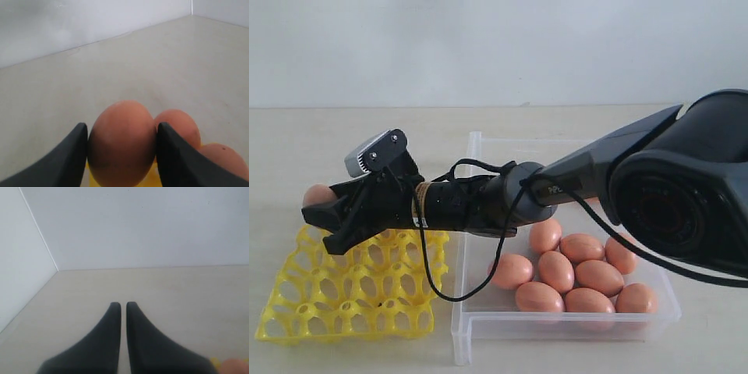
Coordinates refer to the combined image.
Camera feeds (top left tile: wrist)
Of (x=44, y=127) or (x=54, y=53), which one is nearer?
(x=44, y=127)

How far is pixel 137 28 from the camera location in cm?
64.7

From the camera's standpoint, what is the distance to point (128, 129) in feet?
0.34

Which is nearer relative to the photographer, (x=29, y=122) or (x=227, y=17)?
(x=29, y=122)

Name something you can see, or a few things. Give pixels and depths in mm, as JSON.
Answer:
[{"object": "held egg", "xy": [121, 152], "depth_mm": 100}]

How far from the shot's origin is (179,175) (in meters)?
0.08

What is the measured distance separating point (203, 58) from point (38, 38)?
0.46 m

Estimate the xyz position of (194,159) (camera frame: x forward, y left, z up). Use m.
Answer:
(0.079, -0.029, -0.030)

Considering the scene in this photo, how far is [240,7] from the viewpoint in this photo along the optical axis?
0.47 meters

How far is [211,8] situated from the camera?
57.0cm

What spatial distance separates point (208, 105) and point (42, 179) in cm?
24.7

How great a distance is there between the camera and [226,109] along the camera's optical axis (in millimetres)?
252

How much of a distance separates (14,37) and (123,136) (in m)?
0.58

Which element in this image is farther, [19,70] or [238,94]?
[19,70]

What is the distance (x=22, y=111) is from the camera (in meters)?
0.35

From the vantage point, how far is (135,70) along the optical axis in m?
0.40

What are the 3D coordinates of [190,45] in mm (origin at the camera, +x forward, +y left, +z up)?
(454, -157, 93)

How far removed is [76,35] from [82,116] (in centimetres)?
37.3
